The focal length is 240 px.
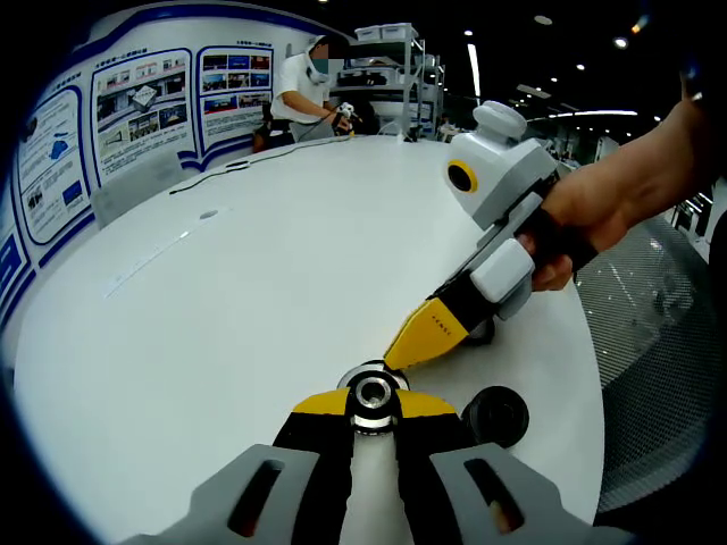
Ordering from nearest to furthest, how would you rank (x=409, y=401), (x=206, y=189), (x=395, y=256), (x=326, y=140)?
1. (x=409, y=401)
2. (x=395, y=256)
3. (x=206, y=189)
4. (x=326, y=140)

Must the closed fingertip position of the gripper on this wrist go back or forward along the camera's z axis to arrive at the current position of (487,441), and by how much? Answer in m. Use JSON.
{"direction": "back", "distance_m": 0.020}

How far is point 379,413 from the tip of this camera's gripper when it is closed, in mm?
15

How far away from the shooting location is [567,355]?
15.2cm

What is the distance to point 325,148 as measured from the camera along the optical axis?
0.953 metres

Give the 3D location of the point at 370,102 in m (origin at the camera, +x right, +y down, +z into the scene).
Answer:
(0.025, -1.896, 2.096)

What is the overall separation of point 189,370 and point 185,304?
0.085 metres

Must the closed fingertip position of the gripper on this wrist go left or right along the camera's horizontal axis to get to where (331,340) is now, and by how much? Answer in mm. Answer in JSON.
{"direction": "left", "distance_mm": 32}

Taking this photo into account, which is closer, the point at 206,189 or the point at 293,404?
the point at 293,404

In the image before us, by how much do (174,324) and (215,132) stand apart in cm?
236.5

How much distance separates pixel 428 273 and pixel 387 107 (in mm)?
2547

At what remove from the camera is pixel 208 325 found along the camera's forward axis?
0.584ft

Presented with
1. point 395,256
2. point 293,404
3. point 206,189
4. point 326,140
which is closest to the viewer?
point 293,404

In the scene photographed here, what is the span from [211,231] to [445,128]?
5183 millimetres

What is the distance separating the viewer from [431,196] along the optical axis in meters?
0.430

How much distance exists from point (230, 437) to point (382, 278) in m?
0.190

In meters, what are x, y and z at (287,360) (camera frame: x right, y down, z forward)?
(-0.058, 0.059, 0.159)

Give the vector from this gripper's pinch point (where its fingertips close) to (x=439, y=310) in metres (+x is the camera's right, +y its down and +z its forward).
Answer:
(0.033, -0.042, 0.005)

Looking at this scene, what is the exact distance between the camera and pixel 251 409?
126mm

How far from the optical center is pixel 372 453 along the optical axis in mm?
110

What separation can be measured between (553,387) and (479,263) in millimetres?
129

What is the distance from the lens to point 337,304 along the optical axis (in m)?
0.205

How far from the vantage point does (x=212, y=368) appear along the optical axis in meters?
0.146

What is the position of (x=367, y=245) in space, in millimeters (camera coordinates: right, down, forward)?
(-1, -38, 281)

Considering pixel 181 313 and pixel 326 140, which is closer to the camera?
pixel 181 313

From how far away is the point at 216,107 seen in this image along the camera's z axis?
1.461 metres

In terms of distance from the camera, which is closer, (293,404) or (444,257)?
(293,404)
